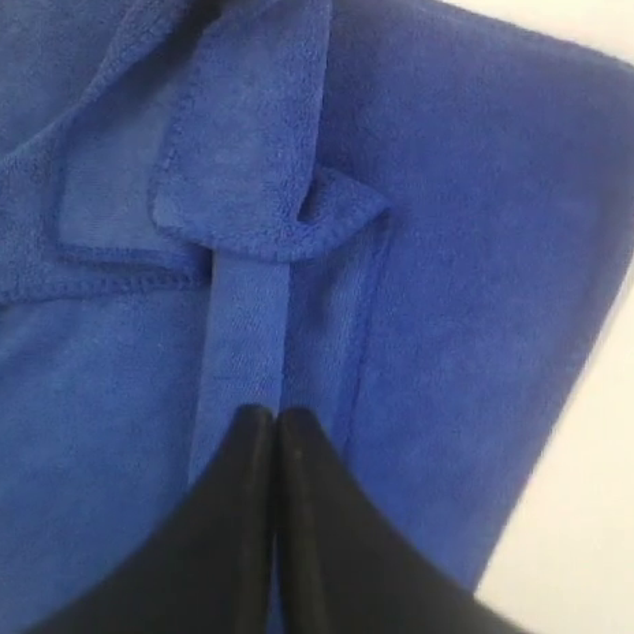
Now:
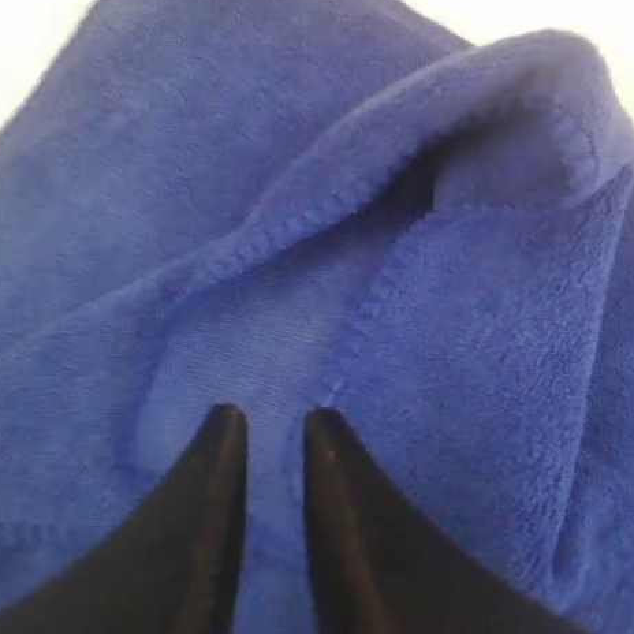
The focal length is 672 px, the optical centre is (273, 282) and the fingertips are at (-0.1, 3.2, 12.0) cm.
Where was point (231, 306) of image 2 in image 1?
[108, 131]
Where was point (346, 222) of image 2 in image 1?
[158, 49]
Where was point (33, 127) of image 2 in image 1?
out of view
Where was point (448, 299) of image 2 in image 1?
[227, 84]
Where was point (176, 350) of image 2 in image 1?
[76, 167]
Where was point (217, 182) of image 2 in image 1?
[88, 57]
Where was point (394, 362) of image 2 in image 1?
[202, 132]
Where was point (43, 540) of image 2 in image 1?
[11, 299]
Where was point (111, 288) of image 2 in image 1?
[26, 139]
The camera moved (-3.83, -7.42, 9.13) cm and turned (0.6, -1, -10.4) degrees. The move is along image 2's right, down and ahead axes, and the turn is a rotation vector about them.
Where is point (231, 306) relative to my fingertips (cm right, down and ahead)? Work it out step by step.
Same point in image 1: (108, 131)
Lens distortion: small
Without the rotation = (108, 131) rotated by (-0.6, 1, 10.4) degrees = (150, 113)
Disparity in y = 113 - 306 = -193 px
Pixels from centre = 113 - 282 = -169 px
Depth = (focal length × move down - pixels from centre × move ahead) / disparity = (672 × (-7.42) - (-169) × 9.13) / (-193) = (-4986.24 - (-1542.97)) / (-193) = -3443.27 / (-193) = 17.8 cm
Right of the camera = (x - centre x) × depth / focal length = (231 - 273) × 17.8 / 672 = -1.1 cm
Down from the camera = (y - centre y) × depth / focal length = (306 - 282) × 17.8 / 672 = 0.6 cm
From the fingertips = (right, down, depth) - fingertips = (-1.1, 0.6, 17.8) - (-0.1, 3.2, 12.0) = (-1.0, -2.6, 5.8) cm
Between the fingers? no
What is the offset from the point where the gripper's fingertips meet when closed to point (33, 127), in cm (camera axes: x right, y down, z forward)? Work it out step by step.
Same point in image 1: out of view, so can't triangulate
Depth by eye ≈ 20.6 cm
Right of the camera = (x - centre x) × depth / focal length = (33 - 273) × 20.6 / 672 = -7.4 cm
Down from the camera = (y - centre y) × depth / focal length = (127 - 282) × 20.6 / 672 = -4.8 cm
From the fingertips = (right, down, depth) - fingertips = (-7.4, -4.8, 20.6) - (-0.1, 3.2, 12.0) = (-7.3, -8.0, 8.6) cm
Between the fingers? no
